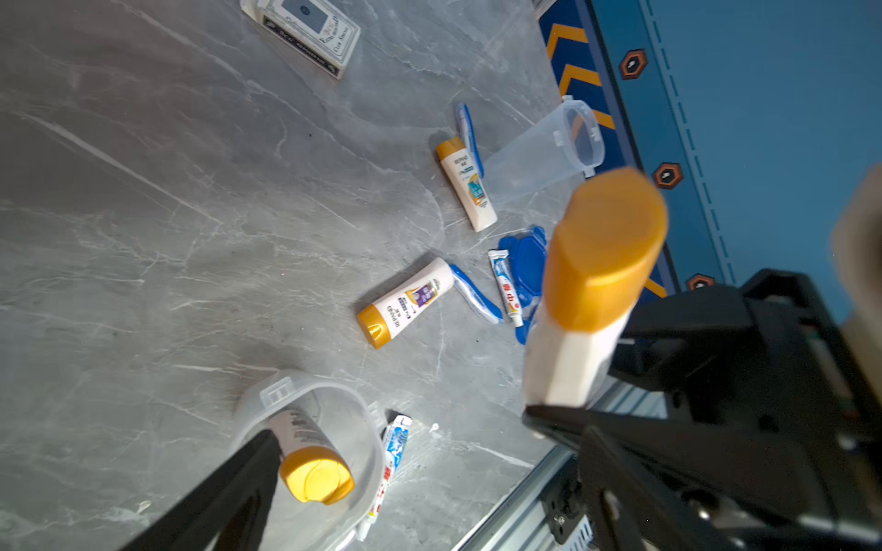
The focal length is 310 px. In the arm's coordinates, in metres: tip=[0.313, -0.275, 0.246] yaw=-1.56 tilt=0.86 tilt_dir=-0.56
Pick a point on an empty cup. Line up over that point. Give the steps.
Empty cup: pixel (539, 153)
Spot straight below the gripper: (299, 378)
Gap right in the image ≈ 0.227 m
Gap up in the image ≈ 0.236 m
Image right, in the arm's axes = (cos(yaw), sin(yaw)) = (cos(-1.56), sin(-1.56)) = (0.011, -1.000)
Image up, in the arm's axes = (-sin(yaw), cos(yaw)) = (1.000, 0.011)
Move = gap right × image right + gap up × image up = 0.227 × (0.011, -1.000) + 0.236 × (1.000, 0.011) = (0.238, -0.224) m
New position = tip + move = (0.313, -0.275) + (0.238, -0.224) = (0.551, -0.499) m
Distance to move = √(0.238² + (-0.224)²) = 0.327 m
Lined up to begin with (within 0.02 m)? 0.327 ≥ 0.02, so no
